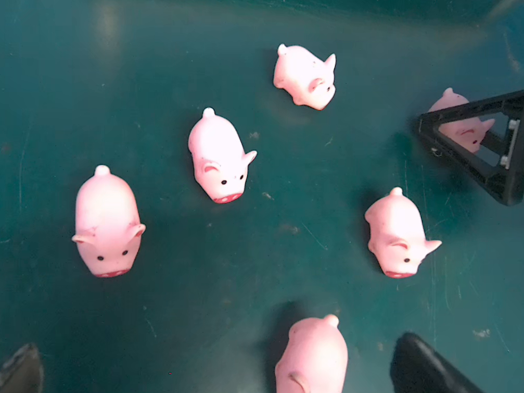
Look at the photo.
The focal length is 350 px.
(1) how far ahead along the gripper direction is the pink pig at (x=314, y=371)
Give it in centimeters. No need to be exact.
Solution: 4 cm
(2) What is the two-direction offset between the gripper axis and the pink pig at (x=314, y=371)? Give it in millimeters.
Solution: 49 mm to the right, 74 mm down
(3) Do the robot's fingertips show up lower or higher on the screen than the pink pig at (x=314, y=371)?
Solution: higher
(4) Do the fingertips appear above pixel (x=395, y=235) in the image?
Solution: no
